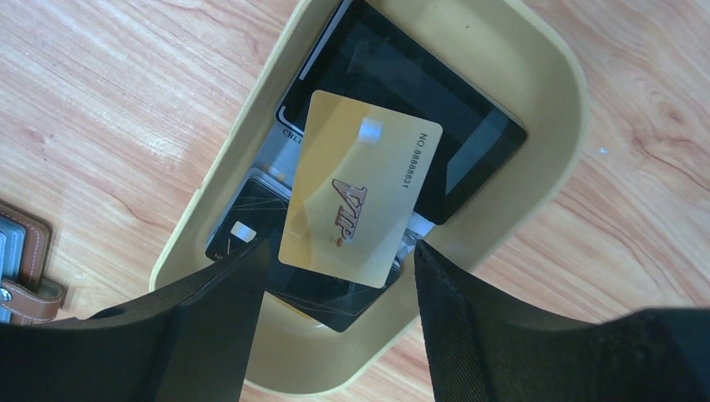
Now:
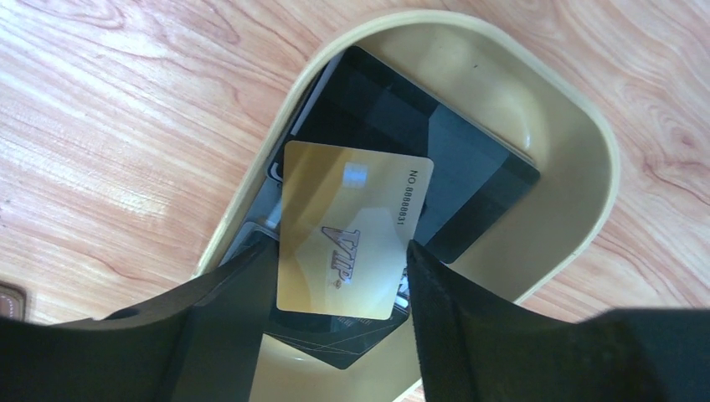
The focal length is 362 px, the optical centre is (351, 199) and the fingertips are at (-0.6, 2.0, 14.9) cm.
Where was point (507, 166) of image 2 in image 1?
[496, 125]
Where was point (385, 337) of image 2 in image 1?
[379, 299]
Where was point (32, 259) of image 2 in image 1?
[63, 194]
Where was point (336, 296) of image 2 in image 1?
[336, 254]
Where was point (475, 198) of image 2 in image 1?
[469, 159]
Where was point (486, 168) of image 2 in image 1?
[477, 126]
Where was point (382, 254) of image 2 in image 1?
[385, 216]
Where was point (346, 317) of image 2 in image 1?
[343, 280]
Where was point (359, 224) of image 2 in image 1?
[367, 182]
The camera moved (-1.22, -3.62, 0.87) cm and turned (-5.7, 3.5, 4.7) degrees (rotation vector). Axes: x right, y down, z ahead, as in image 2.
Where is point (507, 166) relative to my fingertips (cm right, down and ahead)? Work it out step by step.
In image 1: (496, 125)
Lens distortion: small
With the camera's turn undone = (496, 125) rotated by (5.7, -3.5, -4.7) degrees = (466, 78)
Shift in y = 78 - 166 = -88 px
Pixels from centre = 78 - 199 = -121 px
Depth = (focal length × move down - pixels from centre × move ahead) / shift = (362 × (-3.62) - (-121) × 0.87) / (-88) = (-1310.44 - (-105.27)) / (-88) = -1205.17 / (-88) = 13.7 cm
Right of the camera = (x - centre x) × depth / focal length = (507 - 351) × 13.7 / 362 = 5.9 cm
Down from the camera = (y - centre y) × depth / focal length = (166 - 199) × 13.7 / 362 = -1.2 cm
Offset = (right, down, depth) - fingertips = (5.9, -1.2, 13.7) - (-0.6, 2.0, 14.9) = (6.5, -3.2, -1.2) cm
Between the fingers? no
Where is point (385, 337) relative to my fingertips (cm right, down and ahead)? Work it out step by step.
In image 1: (379, 299)
Lens distortion: small
With the camera's turn undone = (379, 299) rotated by (5.7, -3.5, -4.7) degrees = (363, 259)
Shift in y = 259 - 337 = -78 px
Pixels from centre = 259 - 199 = 60 px
Depth = (focal length × move down - pixels from centre × move ahead) / shift = (362 × (-3.62) - 60 × 0.87) / (-78) = (-1310.44 - 52.2) / (-78) = -1362.64 / (-78) = 17.5 cm
Right of the camera = (x - centre x) × depth / focal length = (385 - 351) × 17.5 / 362 = 1.6 cm
Down from the camera = (y - centre y) × depth / focal length = (337 - 199) × 17.5 / 362 = 6.7 cm
Offset = (right, down, depth) - fingertips = (1.6, 6.7, 17.5) - (-0.6, 2.0, 14.9) = (2.2, 4.7, 2.6) cm
Between the fingers? no
